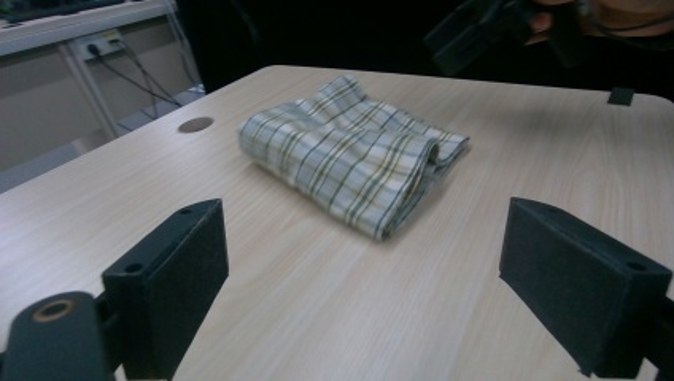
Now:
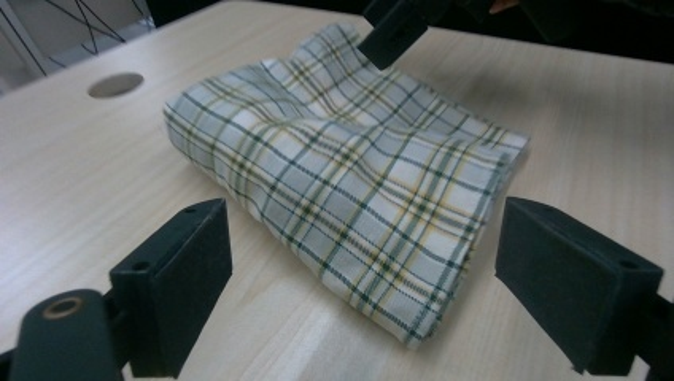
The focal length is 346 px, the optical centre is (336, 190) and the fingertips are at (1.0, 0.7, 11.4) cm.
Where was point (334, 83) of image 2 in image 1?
[341, 111]
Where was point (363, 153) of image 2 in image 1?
[353, 142]
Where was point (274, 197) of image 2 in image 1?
[302, 168]
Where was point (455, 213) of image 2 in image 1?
[403, 169]
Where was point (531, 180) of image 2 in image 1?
[469, 163]
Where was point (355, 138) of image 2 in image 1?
[349, 135]
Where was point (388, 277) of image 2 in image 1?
[365, 203]
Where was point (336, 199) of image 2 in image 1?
[337, 166]
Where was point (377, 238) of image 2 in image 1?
[359, 183]
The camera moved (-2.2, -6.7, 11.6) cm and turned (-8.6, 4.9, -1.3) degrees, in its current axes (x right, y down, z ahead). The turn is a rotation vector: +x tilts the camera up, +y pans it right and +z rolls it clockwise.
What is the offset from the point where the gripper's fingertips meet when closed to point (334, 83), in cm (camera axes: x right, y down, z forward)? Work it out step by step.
Same point in image 1: (341, 111)
Lens distortion: small
Without the rotation = (341, 111) rotated by (8.6, -4.9, 1.3) degrees = (313, 53)
Shift in y = 53 - 83 = -30 px
Pixels from centre = 53 - 190 = -137 px
Depth = (focal length * move down - pixels from centre * move ahead) / shift = (346 * (-6.7) - (-137) * 11.6) / (-30) = (-2318.2 - (-1589.2)) / (-30) = -729 / (-30) = 24.3 cm
Right of the camera = (x - centre x) * depth / focal length = (334 - 336) * 24.3 / 346 = -0.1 cm
Down from the camera = (y - centre y) * depth / focal length = (83 - 190) * 24.3 / 346 = -7.5 cm
From the fingertips = (right, down, depth) - fingertips = (-0.1, -7.5, 24.3) - (1.0, 0.7, 11.4) = (-1.1, -8.2, 12.9) cm
Between the fingers? no
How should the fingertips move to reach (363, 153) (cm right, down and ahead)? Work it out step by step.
Same point in image 1: (353, 142)
Lens distortion: small
Without the rotation = (353, 142) rotated by (8.6, -4.9, 1.3) degrees = (325, 88)
Shift in y = 88 - 153 = -65 px
Pixels from centre = 88 - 190 = -102 px
Depth = (focal length * move down - pixels from centre * move ahead) / shift = (346 * (-6.7) - (-102) * 11.6) / (-65) = (-2318.2 - (-1183.2)) / (-65) = -1135 / (-65) = 17.5 cm
Right of the camera = (x - centre x) * depth / focal length = (363 - 336) * 17.5 / 346 = 1.4 cm
Down from the camera = (y - centre y) * depth / focal length = (153 - 190) * 17.5 / 346 = -1.9 cm
From the fingertips = (right, down, depth) - fingertips = (1.4, -1.9, 17.5) - (1.0, 0.7, 11.4) = (0.4, -2.6, 6.1) cm
Between the fingers? no
